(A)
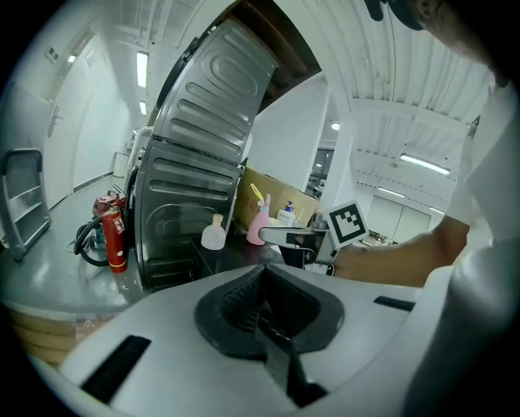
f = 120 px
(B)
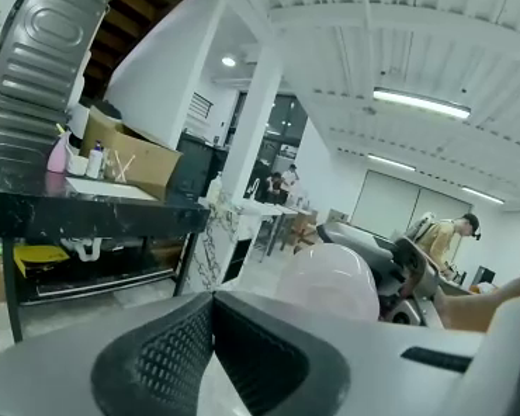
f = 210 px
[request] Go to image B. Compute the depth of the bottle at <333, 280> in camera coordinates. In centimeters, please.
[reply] 16
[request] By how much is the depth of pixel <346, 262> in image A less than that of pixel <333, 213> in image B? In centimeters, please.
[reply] 637
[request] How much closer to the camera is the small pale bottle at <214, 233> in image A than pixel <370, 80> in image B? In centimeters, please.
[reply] 206
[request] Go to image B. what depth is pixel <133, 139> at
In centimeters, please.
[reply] 108
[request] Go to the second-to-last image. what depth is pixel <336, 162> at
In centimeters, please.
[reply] 184
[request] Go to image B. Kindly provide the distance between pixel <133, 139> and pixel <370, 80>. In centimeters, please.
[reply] 285
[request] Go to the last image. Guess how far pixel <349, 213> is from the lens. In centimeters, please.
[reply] 643
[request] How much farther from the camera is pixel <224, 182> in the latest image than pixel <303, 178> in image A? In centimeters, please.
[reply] 107
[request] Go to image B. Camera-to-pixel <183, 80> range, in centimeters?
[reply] 156
